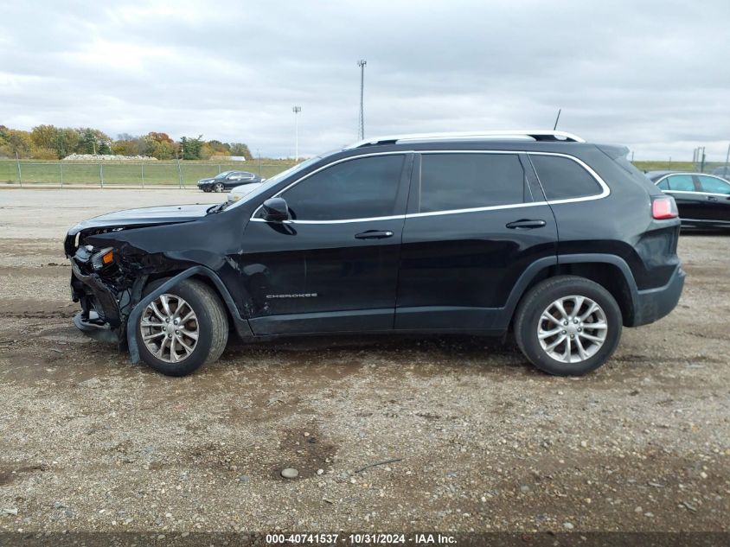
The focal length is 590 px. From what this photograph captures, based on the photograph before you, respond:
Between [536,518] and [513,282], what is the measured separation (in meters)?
2.01

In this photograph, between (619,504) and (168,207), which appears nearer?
(619,504)

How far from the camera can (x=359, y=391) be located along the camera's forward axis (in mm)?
4184

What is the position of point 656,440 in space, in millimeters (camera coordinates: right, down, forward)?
(1707, 976, 3430)

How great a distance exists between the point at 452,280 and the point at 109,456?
8.35 feet

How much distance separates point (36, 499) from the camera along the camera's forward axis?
289cm

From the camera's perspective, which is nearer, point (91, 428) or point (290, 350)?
point (91, 428)

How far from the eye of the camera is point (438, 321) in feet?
14.6

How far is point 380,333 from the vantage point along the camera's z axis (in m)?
4.54

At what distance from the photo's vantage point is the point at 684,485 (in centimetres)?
296

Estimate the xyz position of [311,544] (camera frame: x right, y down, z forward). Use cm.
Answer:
(-23, 118, 255)

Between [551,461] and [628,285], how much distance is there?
5.89 ft

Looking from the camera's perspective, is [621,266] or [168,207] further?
[168,207]

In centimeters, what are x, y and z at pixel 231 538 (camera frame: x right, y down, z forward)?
(-59, 117, 259)

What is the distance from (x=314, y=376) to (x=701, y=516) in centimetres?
263

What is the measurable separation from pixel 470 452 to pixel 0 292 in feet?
21.1

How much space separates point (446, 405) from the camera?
12.9 ft

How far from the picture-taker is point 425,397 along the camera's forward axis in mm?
4062

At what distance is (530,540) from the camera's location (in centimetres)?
255

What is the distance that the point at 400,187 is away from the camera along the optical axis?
443cm

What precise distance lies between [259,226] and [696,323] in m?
4.48

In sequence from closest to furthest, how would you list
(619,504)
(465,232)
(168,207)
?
(619,504) → (465,232) → (168,207)

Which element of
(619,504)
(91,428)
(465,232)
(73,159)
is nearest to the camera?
(619,504)
